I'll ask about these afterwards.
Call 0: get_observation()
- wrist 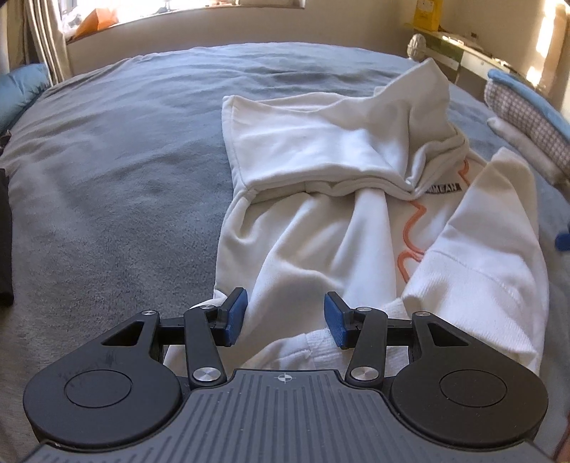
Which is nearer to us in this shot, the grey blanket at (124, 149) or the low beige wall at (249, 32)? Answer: The grey blanket is nearer.
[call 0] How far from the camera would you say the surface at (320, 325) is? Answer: Looks like 14.8 cm.
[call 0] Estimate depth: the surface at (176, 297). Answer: Roughly 16.5 cm.
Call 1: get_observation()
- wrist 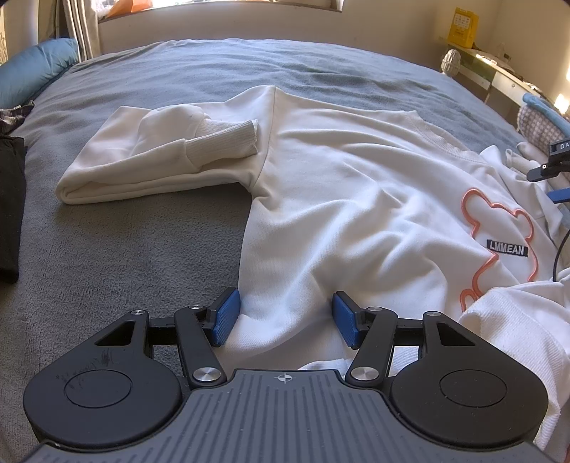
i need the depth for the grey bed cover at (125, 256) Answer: The grey bed cover at (125, 256) sits about 16.3 cm away.
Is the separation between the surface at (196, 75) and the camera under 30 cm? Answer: no
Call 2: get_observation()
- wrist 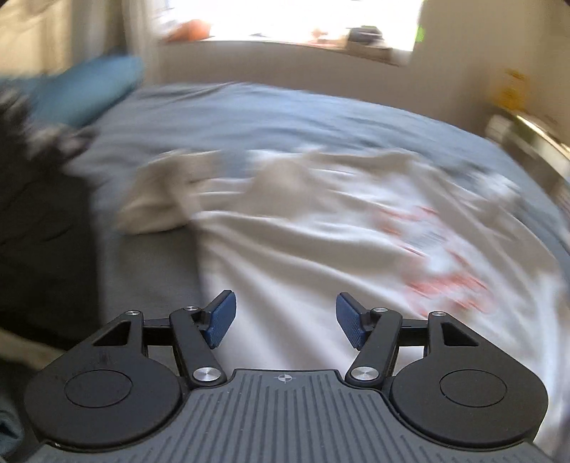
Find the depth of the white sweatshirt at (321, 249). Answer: It's 27.6 cm away.
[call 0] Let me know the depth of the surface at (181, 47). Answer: 114.5 cm.
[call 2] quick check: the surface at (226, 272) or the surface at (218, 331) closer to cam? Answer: The surface at (218, 331) sits closer.
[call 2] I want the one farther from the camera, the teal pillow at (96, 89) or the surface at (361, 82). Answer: It would be the surface at (361, 82).
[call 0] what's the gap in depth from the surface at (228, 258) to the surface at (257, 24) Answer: It's 99.1 cm farther away.
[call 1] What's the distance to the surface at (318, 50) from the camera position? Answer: Maybe 62.9 cm.
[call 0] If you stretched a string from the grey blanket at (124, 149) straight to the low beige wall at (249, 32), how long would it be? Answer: It's about 140.2 cm.
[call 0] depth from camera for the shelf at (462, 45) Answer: 96.0 cm, roughly.
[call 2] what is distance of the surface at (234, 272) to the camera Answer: Depth: 24.8 cm.
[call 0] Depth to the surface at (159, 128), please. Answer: It's 30.6 cm away.
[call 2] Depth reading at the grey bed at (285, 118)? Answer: Roughly 56.7 cm from the viewpoint.
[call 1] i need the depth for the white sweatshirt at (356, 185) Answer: Approximately 22.9 cm.
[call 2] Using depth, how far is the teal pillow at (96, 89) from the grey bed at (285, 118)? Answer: ~53.7 cm
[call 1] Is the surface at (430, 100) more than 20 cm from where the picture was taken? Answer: yes
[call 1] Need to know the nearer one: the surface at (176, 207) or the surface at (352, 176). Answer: The surface at (176, 207) is in front.
